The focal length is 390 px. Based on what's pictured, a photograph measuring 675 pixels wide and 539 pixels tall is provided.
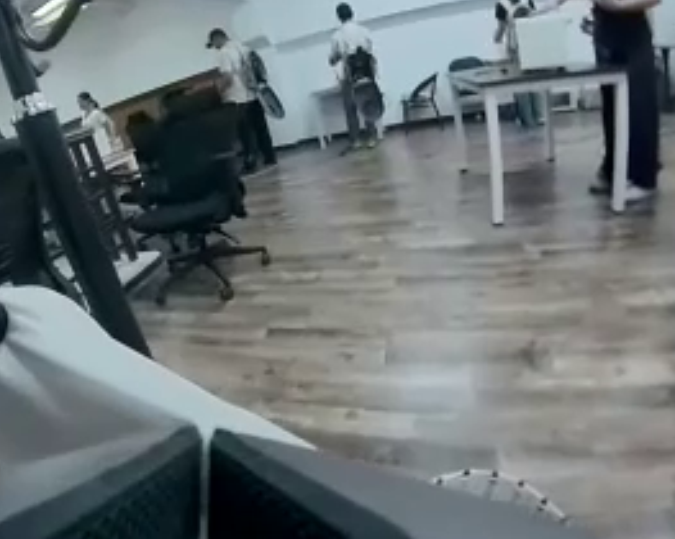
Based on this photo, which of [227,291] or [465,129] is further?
[465,129]

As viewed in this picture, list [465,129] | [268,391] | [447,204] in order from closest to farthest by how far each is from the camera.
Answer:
1. [268,391]
2. [447,204]
3. [465,129]

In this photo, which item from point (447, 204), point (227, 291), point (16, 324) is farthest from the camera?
point (447, 204)

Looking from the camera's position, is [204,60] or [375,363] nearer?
[375,363]

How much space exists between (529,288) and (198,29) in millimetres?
5140

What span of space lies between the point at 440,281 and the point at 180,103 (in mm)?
1747

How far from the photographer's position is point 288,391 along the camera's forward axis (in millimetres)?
1263

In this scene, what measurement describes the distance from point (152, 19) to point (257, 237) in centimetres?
437.3

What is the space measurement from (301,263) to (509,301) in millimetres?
1034

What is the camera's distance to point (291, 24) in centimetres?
442.7

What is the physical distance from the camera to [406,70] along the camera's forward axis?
15.124 ft

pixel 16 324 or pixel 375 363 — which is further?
pixel 375 363

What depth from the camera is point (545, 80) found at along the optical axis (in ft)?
5.791

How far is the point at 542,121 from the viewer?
4.007m

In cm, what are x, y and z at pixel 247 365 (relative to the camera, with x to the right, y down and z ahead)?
(-32.0, 36.2, 140.0)

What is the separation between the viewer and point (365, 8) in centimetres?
426.4

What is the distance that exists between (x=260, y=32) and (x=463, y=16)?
8.187ft

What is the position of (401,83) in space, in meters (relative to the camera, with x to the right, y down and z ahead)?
(0.884, -2.268, 4.694)

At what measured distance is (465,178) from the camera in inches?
113.93

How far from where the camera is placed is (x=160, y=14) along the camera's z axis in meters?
4.433

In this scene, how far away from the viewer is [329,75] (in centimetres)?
473.4

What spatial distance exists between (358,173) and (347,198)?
70.6 centimetres

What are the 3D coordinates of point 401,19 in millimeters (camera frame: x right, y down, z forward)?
(919, -2926, 4294)
